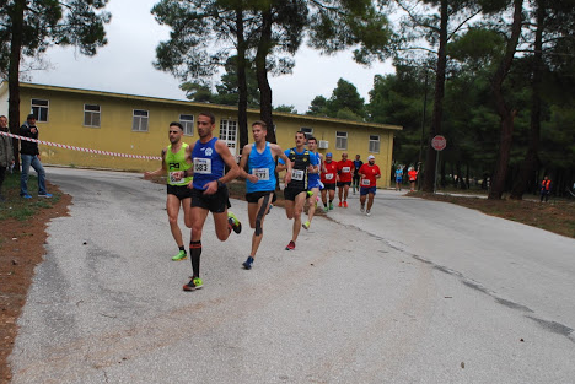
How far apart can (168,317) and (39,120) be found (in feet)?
99.9

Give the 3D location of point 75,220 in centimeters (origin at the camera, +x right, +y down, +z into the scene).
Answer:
(-408, 54, 1018)

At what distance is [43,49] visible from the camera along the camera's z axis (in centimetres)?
1763

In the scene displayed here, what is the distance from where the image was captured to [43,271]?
6.19m

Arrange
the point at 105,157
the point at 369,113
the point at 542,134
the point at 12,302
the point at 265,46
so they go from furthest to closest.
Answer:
the point at 369,113 > the point at 542,134 > the point at 105,157 > the point at 265,46 > the point at 12,302

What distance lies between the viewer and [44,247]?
7542mm

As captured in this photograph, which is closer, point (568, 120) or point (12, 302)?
point (12, 302)

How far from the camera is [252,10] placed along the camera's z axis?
16888 millimetres

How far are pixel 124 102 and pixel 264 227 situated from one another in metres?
25.1

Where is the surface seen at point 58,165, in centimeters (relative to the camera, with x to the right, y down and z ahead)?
(-1414, -167, 3254)

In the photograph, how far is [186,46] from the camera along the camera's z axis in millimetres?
21479

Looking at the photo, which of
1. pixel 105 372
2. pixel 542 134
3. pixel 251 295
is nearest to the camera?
pixel 105 372

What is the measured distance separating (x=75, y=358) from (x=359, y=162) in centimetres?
2018

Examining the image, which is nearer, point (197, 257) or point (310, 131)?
point (197, 257)

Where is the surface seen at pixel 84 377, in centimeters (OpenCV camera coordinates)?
(-135, 123, 352)

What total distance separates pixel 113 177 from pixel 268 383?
22101 mm

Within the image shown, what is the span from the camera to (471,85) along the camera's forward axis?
82.9ft

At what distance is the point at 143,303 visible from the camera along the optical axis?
5.29 meters

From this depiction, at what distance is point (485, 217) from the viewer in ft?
55.7

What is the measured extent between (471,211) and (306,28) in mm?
8763

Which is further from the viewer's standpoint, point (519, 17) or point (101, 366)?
point (519, 17)

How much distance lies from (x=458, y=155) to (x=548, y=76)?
35.9 m

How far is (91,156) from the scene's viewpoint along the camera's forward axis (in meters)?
33.3
